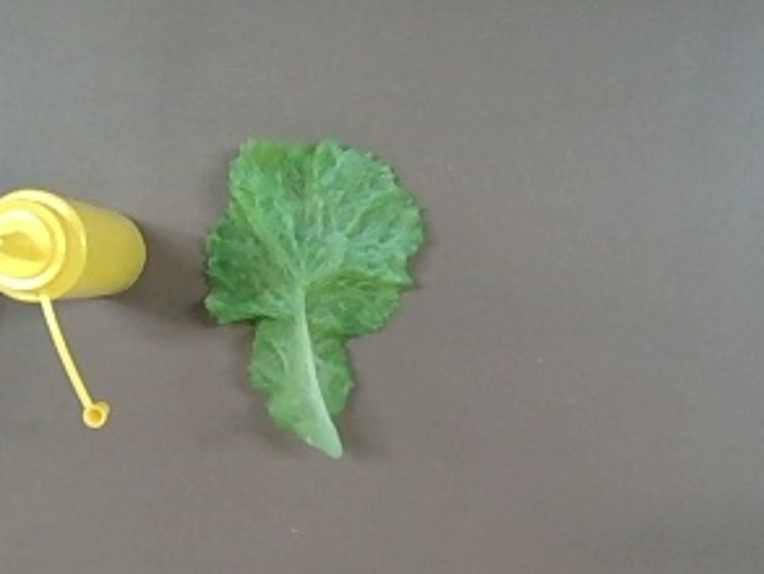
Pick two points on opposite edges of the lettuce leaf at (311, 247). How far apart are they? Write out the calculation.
Actual size ≈ 14.1 cm
Opposite edges: (253, 388), (352, 149)
Apparent size = √((352 - 253)² + (388 - 149)²) = 259 px
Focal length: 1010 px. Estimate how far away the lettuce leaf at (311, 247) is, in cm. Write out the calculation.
Depth = focal length × actual size / apparent size = 1010 × 14.1 / 259 = 55.0 cm
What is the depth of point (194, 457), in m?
0.587
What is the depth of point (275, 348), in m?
0.556
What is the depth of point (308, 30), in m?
0.548
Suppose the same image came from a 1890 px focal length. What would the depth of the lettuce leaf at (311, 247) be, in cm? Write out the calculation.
Depth = focal length × actual size / apparent size = 1890 × 14.1 / 259 = 102.9 cm
